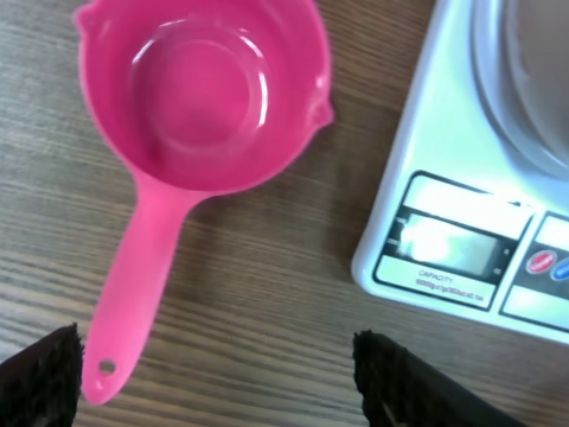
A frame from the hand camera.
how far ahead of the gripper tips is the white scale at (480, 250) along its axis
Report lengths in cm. 8.6
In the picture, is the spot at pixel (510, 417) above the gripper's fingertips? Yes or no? no
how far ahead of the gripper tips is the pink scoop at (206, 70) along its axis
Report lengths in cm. 11.1
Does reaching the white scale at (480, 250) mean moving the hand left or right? right
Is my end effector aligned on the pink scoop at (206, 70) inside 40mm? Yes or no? no
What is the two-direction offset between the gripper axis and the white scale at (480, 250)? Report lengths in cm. right 12.2, down 2.4
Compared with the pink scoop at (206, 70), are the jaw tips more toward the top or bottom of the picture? bottom
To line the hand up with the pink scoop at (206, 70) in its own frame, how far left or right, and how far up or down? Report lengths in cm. left 0.9, up 5.4
